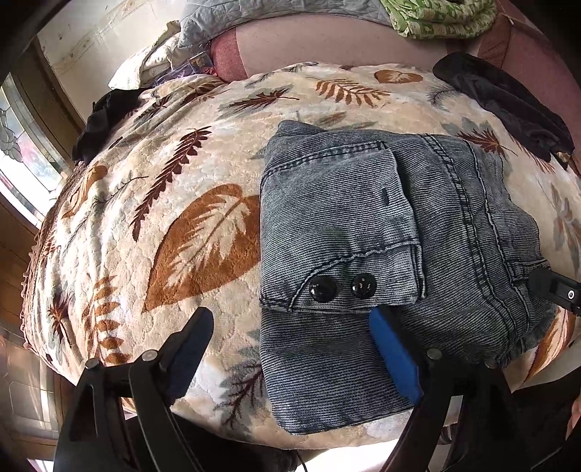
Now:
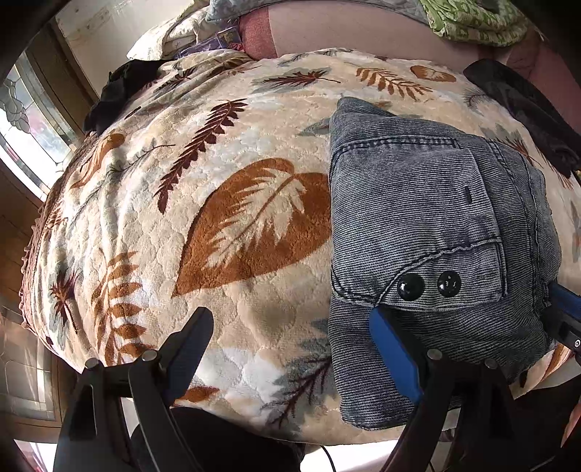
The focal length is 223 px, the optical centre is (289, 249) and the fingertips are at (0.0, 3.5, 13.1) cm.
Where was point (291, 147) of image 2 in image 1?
[243, 172]
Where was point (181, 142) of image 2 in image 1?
[153, 174]
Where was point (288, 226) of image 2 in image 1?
[230, 247]
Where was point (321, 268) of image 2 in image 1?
[256, 283]
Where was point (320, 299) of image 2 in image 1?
[254, 311]
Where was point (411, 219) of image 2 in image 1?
[322, 226]
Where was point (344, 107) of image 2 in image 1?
[280, 131]
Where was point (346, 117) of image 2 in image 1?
[276, 141]
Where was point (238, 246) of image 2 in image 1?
[190, 268]
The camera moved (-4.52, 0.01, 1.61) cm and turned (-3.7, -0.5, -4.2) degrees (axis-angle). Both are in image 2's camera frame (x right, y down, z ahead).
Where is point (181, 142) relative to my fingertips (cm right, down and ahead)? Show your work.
Match in image 1: (153, 174)
Lens distortion: too large to triangulate
Estimated depth ~ 25.1 cm
Right of the camera ~ -14.7 cm
Down from the camera ~ -14.5 cm
Offset = (right, down, depth) - fingertips = (-14.7, -14.5, 25.1) - (0.0, 3.5, 13.1) = (-14.7, -18.0, 12.0) cm
Would the fingertips close on that exact spot? no
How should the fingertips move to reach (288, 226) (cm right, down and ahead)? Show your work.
Match in image 1: (230, 247)
Lens distortion: small
With the camera's turn undone = (230, 247) rotated by (3.7, 0.5, 4.2) degrees = (233, 228)
Shift in x = 233 - 288 = -55 px
Pixels from centre = 233 - 289 = -56 px
Depth = (focal length * move right - pixels from centre * move ahead) / shift = (223 * (-4.52) - (-56) * 1.61) / (-55) = (-1007.96 - (-90.16)) / (-55) = -917.8 / (-55) = 16.7 cm
Right of the camera = (x - centre x) * depth / focal length = (288 - 289) * 16.7 / 223 = -0.1 cm
Down from the camera = (y - centre y) * depth / focal length = (226 - 249) * 16.7 / 223 = -1.7 cm
Offset = (right, down, depth) - fingertips = (-0.1, -1.7, 16.7) - (0.0, 3.5, 13.1) = (-0.1, -5.2, 3.6) cm
Would the fingertips close on that exact spot? no
